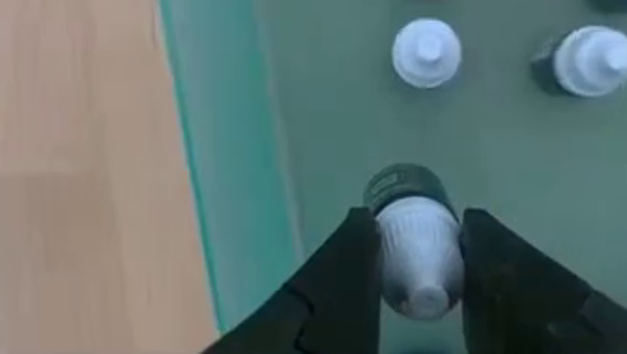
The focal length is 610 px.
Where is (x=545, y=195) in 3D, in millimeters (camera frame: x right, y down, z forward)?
(77, 6, 196)

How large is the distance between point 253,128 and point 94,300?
8.2cm

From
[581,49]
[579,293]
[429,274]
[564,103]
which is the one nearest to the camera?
[579,293]

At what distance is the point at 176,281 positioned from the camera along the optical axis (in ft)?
0.70

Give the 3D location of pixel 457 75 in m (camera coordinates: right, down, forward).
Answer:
(0.048, -0.033, 0.195)

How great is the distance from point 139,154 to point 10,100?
48mm

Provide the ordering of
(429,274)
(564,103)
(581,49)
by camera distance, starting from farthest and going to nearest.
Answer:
(564,103) > (581,49) > (429,274)

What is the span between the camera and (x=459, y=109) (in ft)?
0.64

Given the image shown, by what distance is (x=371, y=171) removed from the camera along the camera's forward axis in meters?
0.20

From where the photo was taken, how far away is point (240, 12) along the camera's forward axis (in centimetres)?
20.1

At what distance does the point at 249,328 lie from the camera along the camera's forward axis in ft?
0.22

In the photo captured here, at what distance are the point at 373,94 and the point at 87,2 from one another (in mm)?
101

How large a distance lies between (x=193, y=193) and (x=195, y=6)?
0.205 ft

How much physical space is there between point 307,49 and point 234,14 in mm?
27

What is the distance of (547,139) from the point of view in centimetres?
19.4

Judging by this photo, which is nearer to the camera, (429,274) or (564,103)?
(429,274)

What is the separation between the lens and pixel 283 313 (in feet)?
0.23

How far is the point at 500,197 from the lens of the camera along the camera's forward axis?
0.20 m

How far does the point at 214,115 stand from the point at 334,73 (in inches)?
1.67

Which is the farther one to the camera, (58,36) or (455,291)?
(58,36)

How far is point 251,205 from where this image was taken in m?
0.21

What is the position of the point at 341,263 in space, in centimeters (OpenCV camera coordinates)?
(0.4, 1.1, 8.2)

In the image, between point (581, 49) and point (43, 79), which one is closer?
point (581, 49)
